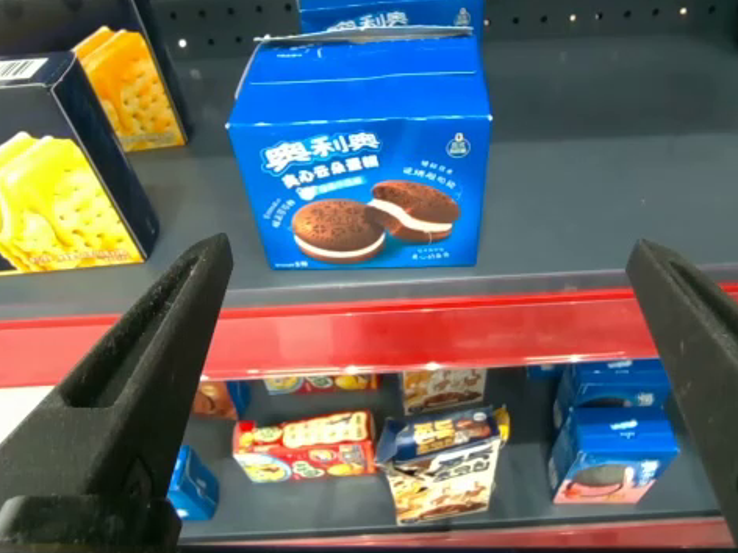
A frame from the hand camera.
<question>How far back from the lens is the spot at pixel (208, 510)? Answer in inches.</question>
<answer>About 23.6 inches.</answer>
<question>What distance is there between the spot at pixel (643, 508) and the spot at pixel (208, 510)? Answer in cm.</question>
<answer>About 50.4 centimeters.</answer>
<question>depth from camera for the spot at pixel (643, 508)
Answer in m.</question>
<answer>About 0.571 meters.</answer>
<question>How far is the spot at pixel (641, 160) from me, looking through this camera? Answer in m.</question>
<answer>About 0.323 meters.</answer>
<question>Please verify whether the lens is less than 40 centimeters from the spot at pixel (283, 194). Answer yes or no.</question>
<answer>Yes.</answer>
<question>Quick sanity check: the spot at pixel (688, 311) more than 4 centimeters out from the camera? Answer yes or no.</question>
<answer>Yes.</answer>
